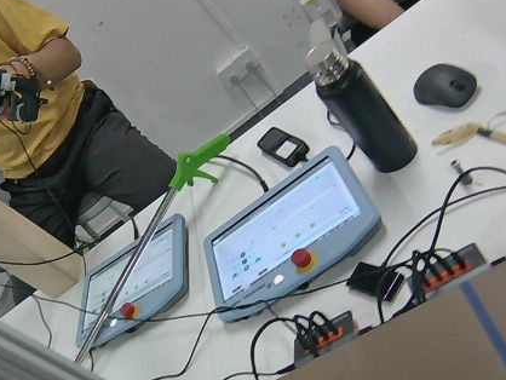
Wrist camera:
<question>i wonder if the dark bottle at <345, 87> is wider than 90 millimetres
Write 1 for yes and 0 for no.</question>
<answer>0</answer>
